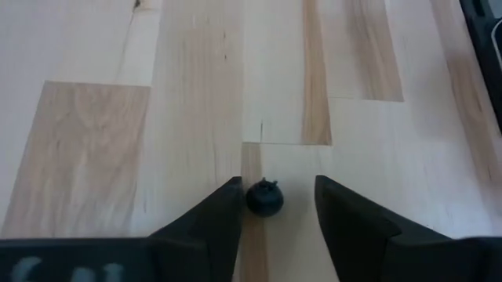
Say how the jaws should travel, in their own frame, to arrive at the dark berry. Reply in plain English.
Shift 0.6 cm to the left, 0.0 cm down and 0.8 cm back.

